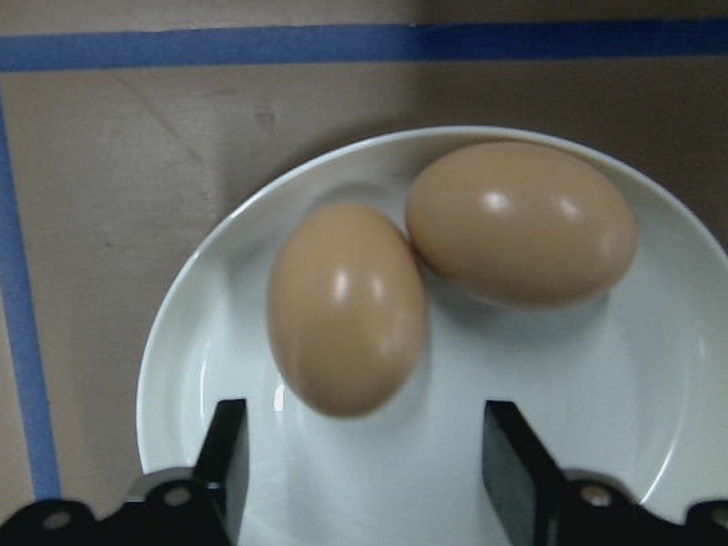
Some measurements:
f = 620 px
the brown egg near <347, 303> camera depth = 6.0 in.
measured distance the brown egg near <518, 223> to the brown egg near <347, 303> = 1.8 in.
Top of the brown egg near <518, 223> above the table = 1.4 in.
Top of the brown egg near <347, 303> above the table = 1.6 in.
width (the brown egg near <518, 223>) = 2.2 in.
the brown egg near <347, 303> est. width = 1.6 in.
